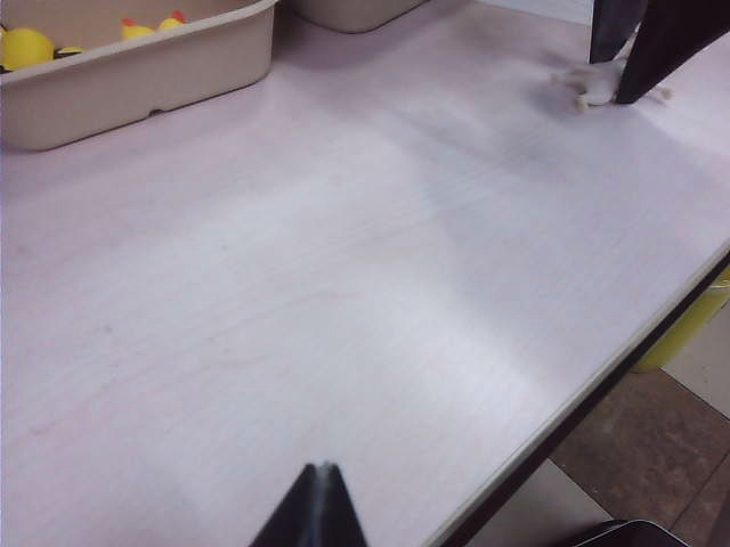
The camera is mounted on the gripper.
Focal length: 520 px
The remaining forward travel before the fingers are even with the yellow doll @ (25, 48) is 225 mm.
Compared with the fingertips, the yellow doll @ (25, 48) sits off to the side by 174 mm to the left.
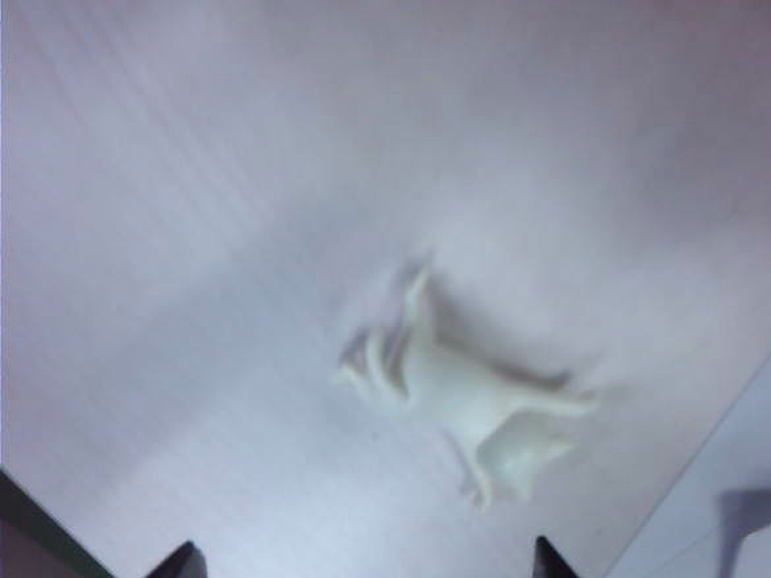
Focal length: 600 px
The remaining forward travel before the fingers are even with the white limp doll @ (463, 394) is 62 mm.
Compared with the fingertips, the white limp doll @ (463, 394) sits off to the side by 17 mm to the right.
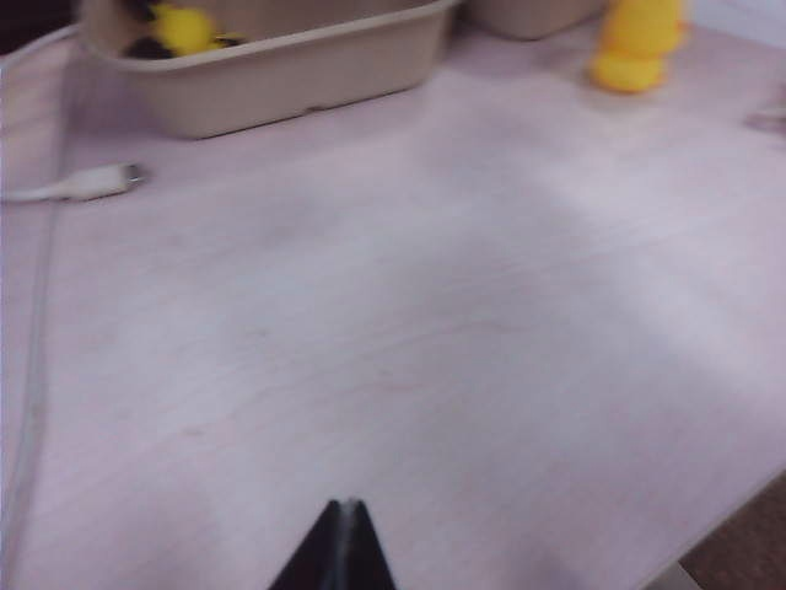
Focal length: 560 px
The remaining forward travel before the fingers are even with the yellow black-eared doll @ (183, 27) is 246 mm.
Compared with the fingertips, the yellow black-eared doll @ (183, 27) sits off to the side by 104 mm to the left.
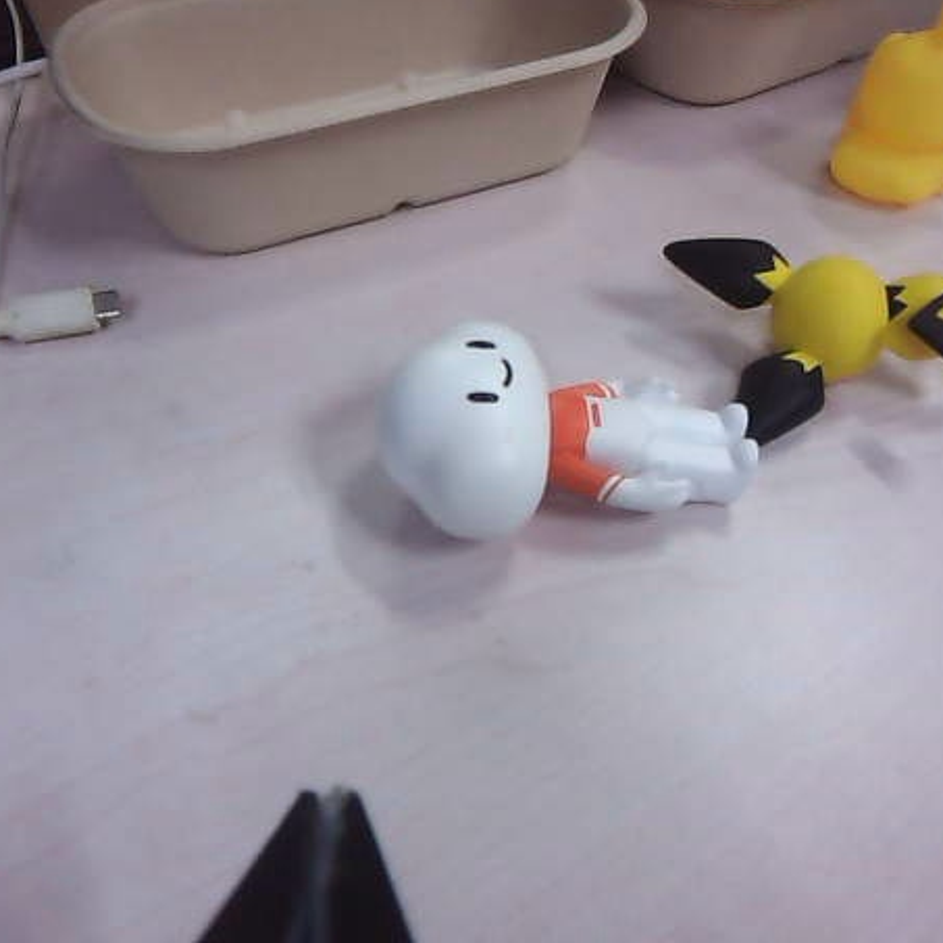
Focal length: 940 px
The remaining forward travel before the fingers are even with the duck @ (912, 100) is 239 mm.
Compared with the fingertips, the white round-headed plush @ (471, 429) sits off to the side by 18 mm to the right.
